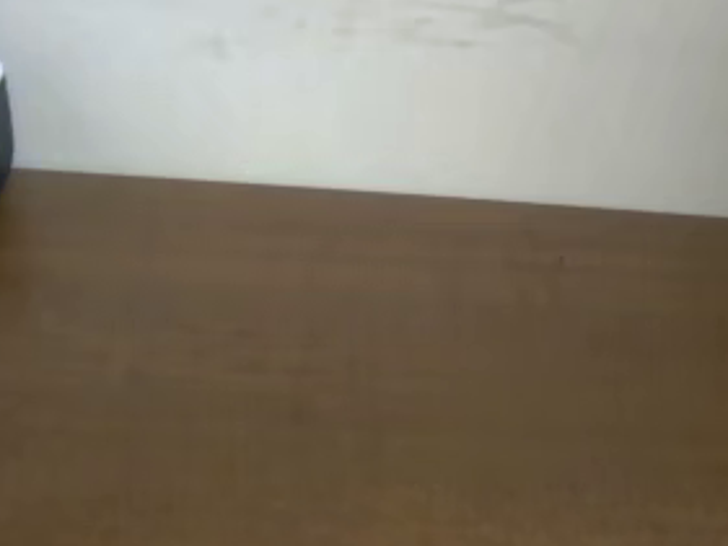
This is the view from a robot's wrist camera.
> Determine whether the point at (506,117) is positioned at a distance of less than 35 centimetres from the camera.
No.
> How far away from the viewer does the point at (11,480) sit, in centimeters? Number only.
34
> Which of the point at (343,332) and the point at (410,477) is the camera farther from?
point at (343,332)
> Tell me by how much the point at (104,301) is farther from the camera than the point at (576,482). Measure in centimeters. Number only.
11
> Depth of the point at (97,241) from the viewer, in centimeters? Number only.
54
